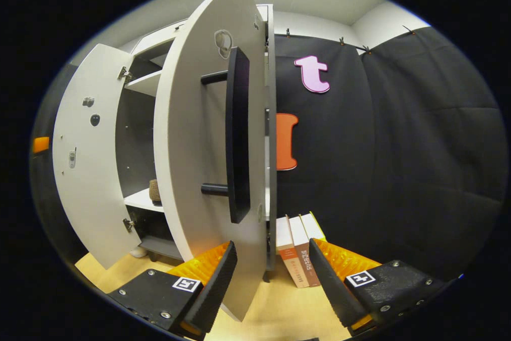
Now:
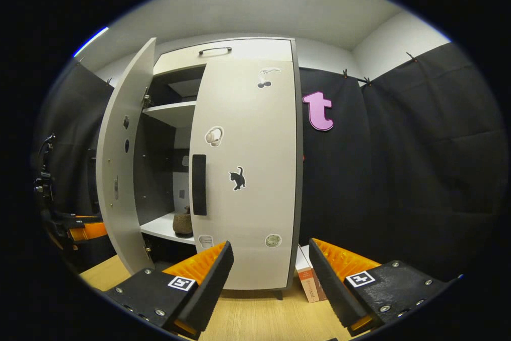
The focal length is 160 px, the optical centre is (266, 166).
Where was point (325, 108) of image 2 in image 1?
[320, 71]
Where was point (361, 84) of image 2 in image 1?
[360, 52]
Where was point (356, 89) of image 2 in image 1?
[354, 56]
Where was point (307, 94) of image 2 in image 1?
[299, 58]
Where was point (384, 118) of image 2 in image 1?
[386, 84]
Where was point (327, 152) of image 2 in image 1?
[323, 116]
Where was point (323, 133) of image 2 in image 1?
[318, 95]
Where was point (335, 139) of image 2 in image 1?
[332, 102]
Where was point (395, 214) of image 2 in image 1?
[398, 188]
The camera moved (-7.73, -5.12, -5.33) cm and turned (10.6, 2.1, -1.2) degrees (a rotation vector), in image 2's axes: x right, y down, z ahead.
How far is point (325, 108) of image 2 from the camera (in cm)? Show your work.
Match in image 1: (320, 71)
Lens distortion: too large to triangulate
Estimated depth: about 90.4 cm
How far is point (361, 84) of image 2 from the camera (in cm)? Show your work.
Match in image 1: (360, 52)
Lens distortion: too large to triangulate
Estimated depth: about 95.7 cm
